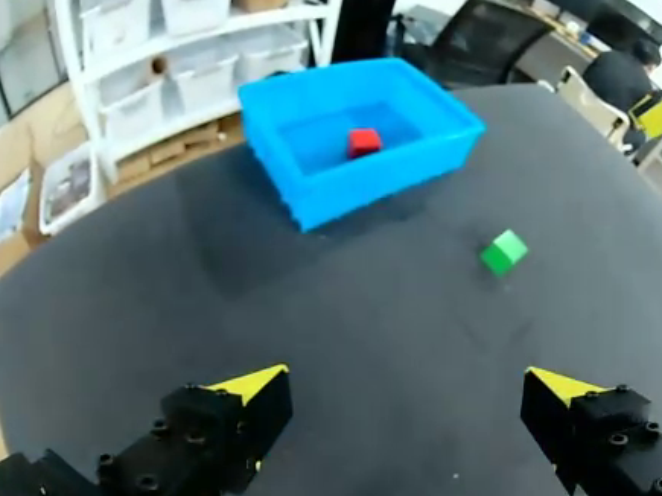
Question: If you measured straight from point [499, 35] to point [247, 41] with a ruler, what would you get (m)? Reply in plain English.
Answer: It comes to 1.119 m.

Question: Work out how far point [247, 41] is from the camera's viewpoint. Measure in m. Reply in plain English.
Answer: It's roughly 1.271 m from the lens.

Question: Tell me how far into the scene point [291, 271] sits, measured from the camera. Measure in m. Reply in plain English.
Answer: 0.276 m or so.

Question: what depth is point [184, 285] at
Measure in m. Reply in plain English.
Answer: It's roughly 0.260 m from the lens.

